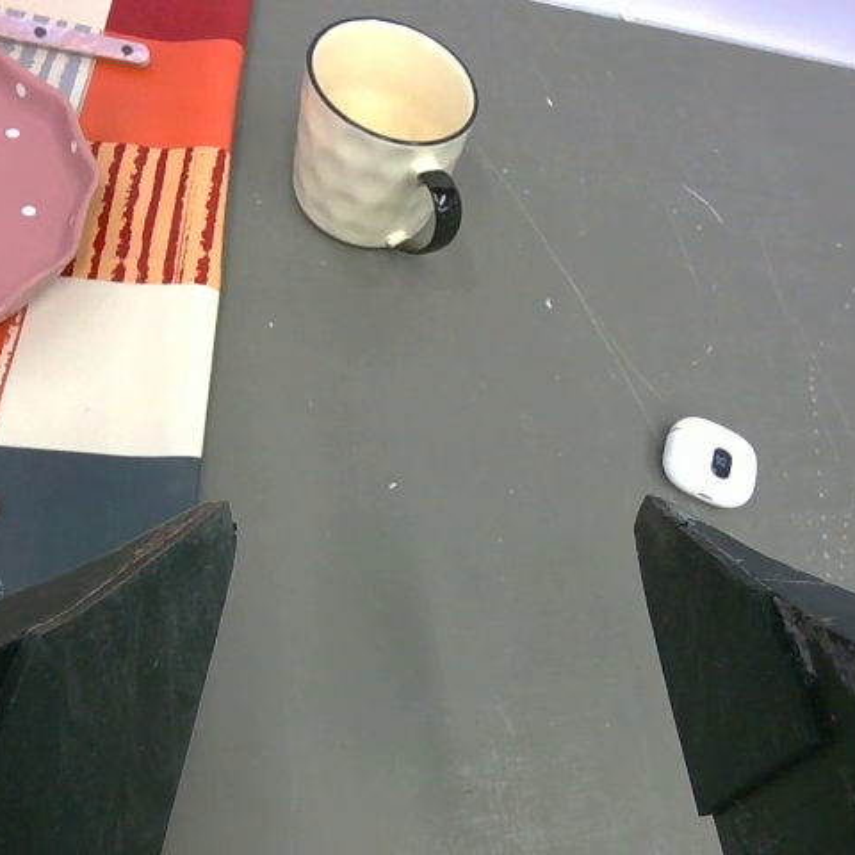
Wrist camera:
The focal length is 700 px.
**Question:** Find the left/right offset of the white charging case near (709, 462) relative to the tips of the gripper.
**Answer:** 15.2 centimeters right.

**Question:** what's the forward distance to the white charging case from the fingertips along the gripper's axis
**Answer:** 15.0 centimeters.

